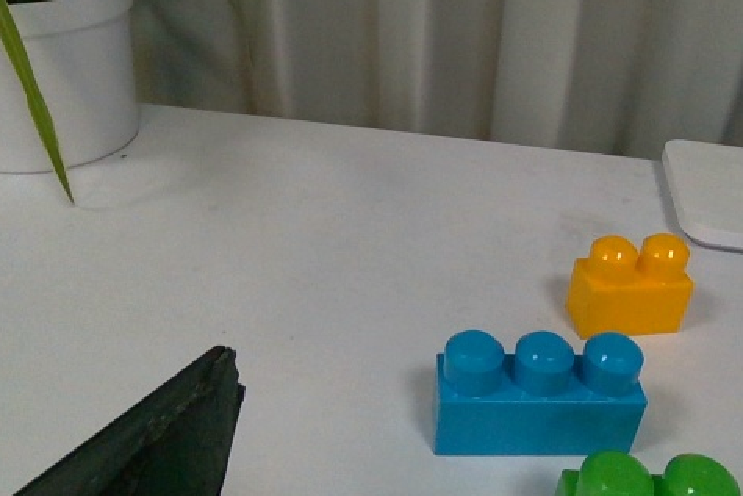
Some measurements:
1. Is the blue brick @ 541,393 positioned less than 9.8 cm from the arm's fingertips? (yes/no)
No
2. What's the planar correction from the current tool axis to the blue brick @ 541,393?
3.9 cm right, 12.7 cm down
